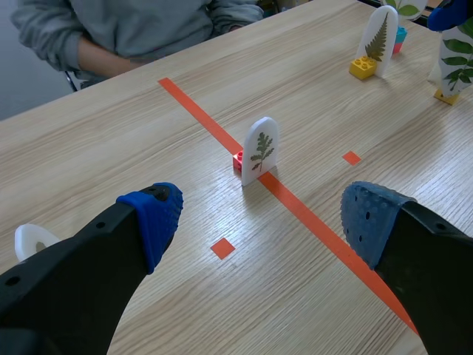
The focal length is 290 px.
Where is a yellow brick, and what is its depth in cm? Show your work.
Pixel: (362, 66)
Edges: (351, 61), (373, 73)
Span in pixels = √((373 − 351)² + (73 − 61)²) = 25 px
Real span ≈ 4.4 cm
Distance = focal length × real span ÷ span in pixels = 290 × 4.4 ÷ 25 = 51.0 cm
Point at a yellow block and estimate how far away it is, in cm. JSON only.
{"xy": [451, 100], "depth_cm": 46.2}
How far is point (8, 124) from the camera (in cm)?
45.2
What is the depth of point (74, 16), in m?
0.630
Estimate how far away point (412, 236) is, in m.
0.087
